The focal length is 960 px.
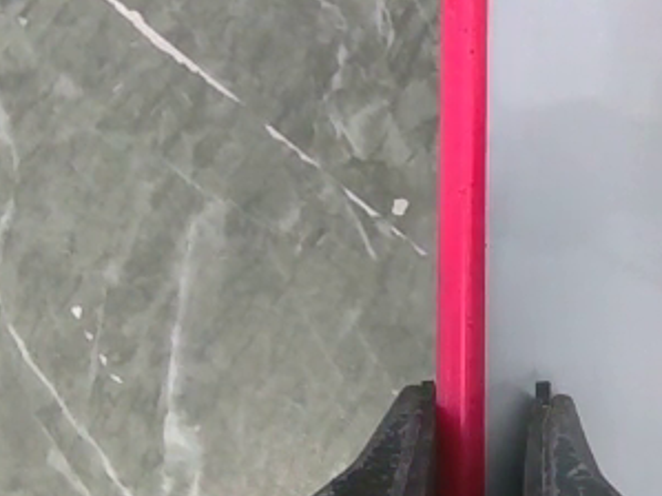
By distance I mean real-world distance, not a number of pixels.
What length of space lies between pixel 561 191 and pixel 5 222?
0.28 metres

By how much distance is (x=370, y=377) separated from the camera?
373mm

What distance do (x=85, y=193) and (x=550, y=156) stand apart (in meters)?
0.27

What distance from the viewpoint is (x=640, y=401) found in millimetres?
167

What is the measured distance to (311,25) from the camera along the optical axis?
398 mm

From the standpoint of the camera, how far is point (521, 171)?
0.492ft

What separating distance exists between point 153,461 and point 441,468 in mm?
270

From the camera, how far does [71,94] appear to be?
1.313 ft

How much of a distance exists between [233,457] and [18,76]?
0.552 ft

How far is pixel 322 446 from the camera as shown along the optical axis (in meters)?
0.37

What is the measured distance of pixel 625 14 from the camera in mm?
176

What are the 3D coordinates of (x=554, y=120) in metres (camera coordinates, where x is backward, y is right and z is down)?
(-0.158, 0.038, -0.021)

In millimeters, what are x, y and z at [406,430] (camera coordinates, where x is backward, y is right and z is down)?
(-118, 10, 23)

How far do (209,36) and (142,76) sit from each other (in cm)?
3.0

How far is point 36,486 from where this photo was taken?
14.85 inches

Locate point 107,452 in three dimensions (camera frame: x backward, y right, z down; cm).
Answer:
(-37.7, -8.0, 7.7)

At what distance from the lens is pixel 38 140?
39.8 centimetres

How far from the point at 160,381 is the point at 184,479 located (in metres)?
0.04
